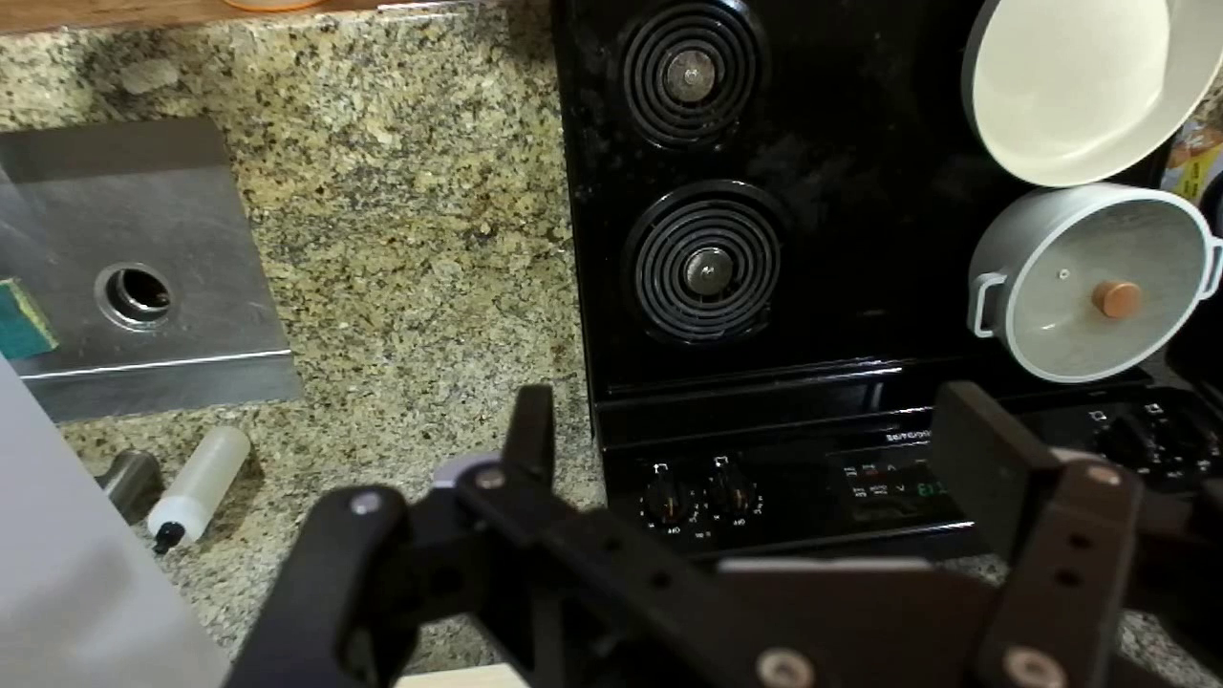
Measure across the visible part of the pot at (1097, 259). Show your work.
True span ~ 24.6 cm
Edges: (1095, 183), (1095, 379)
Span in pixels = 379 - 183 = 196 px
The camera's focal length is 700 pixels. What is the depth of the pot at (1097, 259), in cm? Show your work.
Distance = focal length * true span / span in pixels = 700 * 24.6 / 196 = 87.9 cm
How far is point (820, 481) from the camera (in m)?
0.823
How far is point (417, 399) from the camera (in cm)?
100.9
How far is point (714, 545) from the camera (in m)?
0.757
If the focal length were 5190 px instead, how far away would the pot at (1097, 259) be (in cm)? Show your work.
Distance = focal length * true span / span in pixels = 5190 * 24.6 / 196 = 651.4 cm
